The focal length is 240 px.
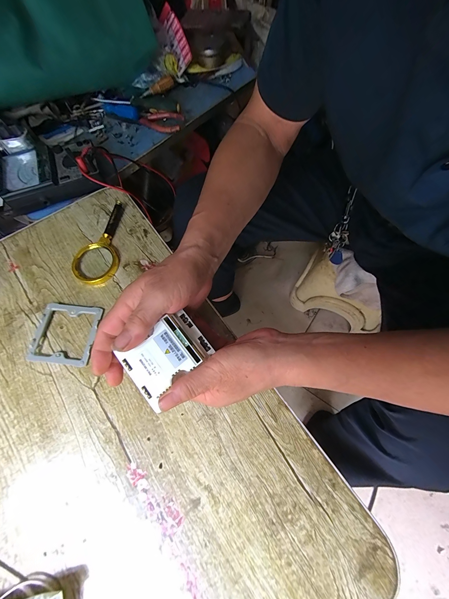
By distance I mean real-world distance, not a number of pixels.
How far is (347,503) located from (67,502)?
31.1 cm

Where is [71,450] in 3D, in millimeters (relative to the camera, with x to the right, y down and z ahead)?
(-184, 182, 293)

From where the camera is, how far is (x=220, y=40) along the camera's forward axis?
594 mm

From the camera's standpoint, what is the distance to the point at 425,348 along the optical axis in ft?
0.757

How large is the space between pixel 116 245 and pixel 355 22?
38.8 centimetres

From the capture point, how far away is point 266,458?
0.929ft

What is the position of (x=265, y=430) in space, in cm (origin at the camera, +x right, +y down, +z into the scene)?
(5.0, 15.8, 29.5)

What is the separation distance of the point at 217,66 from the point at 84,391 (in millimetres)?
766

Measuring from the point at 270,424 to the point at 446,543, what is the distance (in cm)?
73.8

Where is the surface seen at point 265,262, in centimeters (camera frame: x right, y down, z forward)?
(15.8, -14.3, 94.5)

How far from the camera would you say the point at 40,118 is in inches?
20.64

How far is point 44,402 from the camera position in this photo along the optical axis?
0.315 m

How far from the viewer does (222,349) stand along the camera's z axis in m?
0.243

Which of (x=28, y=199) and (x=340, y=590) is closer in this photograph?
(x=340, y=590)

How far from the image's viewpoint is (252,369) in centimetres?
22.8

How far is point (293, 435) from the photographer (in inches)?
11.49

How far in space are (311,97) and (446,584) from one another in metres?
1.039

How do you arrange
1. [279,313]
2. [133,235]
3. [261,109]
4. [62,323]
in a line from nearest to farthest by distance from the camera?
[261,109] < [62,323] < [133,235] < [279,313]

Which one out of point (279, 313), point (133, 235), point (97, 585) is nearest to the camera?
point (97, 585)

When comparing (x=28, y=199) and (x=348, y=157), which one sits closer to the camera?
(x=348, y=157)

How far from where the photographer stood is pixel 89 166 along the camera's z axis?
439 millimetres

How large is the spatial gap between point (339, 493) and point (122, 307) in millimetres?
310

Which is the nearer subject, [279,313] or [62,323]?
[62,323]
